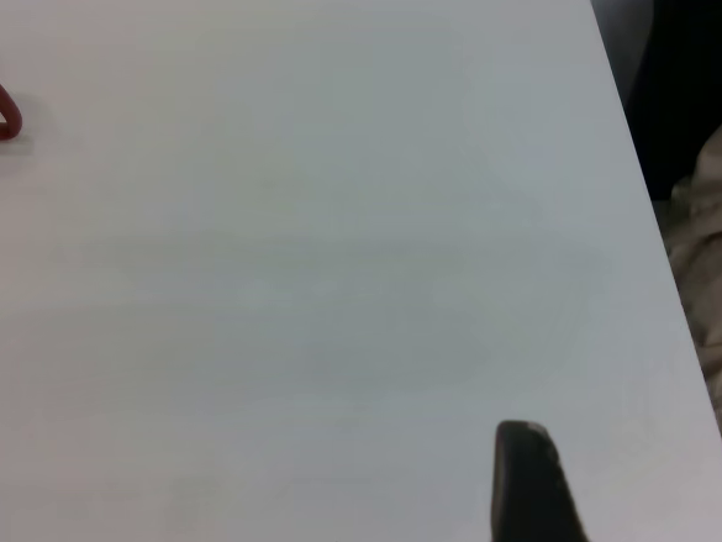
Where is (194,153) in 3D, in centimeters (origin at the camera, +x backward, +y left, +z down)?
(-54.1, 12.0, -8.4)

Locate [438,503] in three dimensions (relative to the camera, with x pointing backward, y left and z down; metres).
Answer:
(-0.431, -0.044, 0.133)

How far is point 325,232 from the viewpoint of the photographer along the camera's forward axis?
20.34 inches

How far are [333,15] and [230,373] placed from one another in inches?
12.76

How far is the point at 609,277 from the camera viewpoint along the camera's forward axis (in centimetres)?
51.6

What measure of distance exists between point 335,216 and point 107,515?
23.6cm

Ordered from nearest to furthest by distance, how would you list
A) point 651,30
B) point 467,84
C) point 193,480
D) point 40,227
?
point 193,480
point 40,227
point 467,84
point 651,30

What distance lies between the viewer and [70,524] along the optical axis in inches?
16.14

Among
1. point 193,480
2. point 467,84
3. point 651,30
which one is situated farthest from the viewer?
point 651,30

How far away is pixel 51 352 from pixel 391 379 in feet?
0.679

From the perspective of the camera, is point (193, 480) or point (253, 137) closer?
point (193, 480)

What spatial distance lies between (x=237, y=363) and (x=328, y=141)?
0.187 meters

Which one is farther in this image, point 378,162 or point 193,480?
point 378,162

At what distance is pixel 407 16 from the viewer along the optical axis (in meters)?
0.629

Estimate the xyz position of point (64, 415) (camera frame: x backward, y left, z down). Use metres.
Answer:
(-0.439, 0.171, 0.084)

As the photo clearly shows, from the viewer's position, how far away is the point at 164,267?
0.493m

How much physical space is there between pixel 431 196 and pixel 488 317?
0.101m

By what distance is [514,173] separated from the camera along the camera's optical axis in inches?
21.85

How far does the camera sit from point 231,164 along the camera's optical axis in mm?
539

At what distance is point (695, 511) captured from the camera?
1.447ft

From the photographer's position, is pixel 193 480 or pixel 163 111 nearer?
pixel 193 480

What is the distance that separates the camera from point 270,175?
21.13 inches

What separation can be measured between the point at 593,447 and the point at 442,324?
0.117 metres
